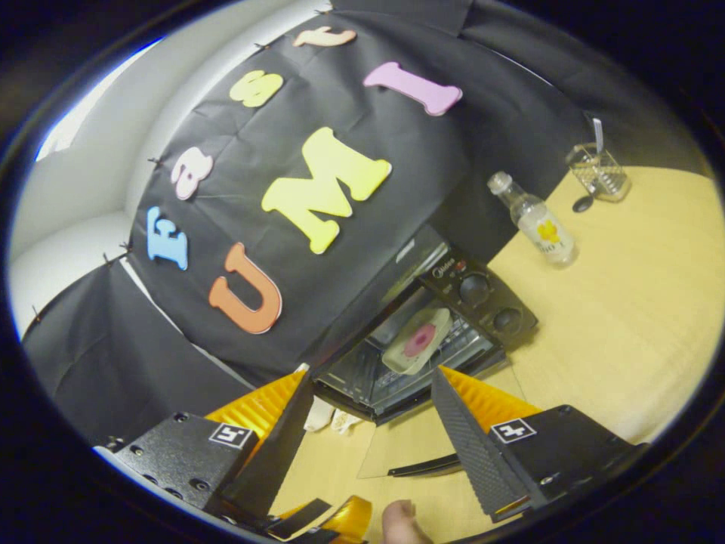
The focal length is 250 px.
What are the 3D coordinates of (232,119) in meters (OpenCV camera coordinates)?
(-0.476, -0.633, 0.620)

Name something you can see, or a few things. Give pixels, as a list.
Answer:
- wire holder (596,173)

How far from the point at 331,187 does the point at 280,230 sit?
0.217 metres

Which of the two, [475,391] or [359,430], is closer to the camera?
[475,391]

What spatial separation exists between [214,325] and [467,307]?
34.13 inches

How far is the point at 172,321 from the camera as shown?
771mm

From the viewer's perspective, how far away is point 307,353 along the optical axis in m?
0.763

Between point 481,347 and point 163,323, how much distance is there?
110.7cm

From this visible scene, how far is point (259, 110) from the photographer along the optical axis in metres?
0.599

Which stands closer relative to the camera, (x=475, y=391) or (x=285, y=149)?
(x=475, y=391)

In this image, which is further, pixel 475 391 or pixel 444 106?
pixel 444 106

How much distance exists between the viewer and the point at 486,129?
0.502 m

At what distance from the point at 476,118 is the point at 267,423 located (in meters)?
0.785

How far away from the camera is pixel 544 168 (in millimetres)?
496

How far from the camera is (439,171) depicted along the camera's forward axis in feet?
1.888

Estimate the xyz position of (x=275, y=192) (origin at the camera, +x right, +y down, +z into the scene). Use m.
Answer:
(-0.269, -0.279, 0.681)

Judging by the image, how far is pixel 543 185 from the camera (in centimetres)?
51.5

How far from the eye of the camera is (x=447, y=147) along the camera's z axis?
0.546 m
